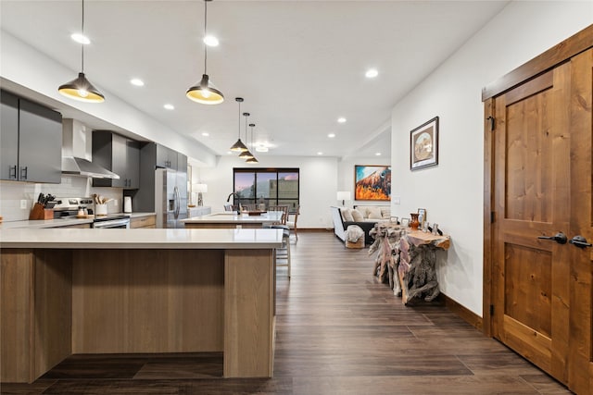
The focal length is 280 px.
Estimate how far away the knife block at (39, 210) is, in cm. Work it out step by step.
Endpoints: (29, 213), (54, 212)
True span ≈ 31.3 cm
Span in the image = √((54 - 29)² + (213 - 212)²) = 25 px
Distance from the camera = focal length · true span / span in the image = 280 · 31.3 / 25 = 350.6 cm
